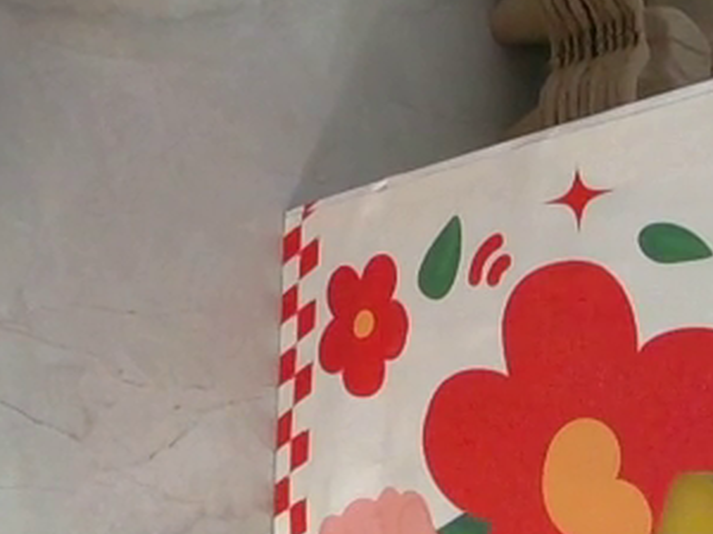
pixel 205,176 depth value (inches):
13
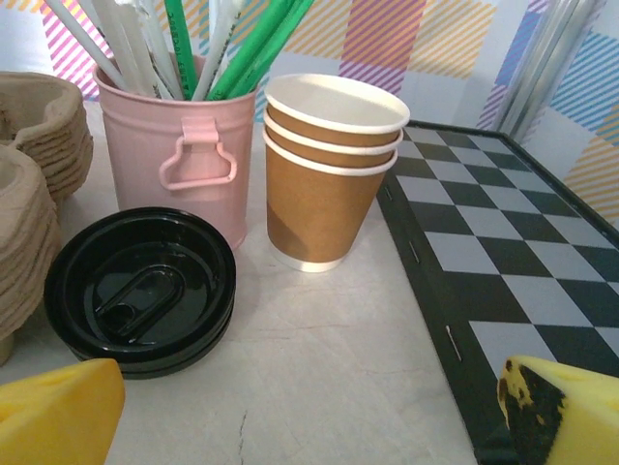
pixel 607,310 depth value (inches):
9
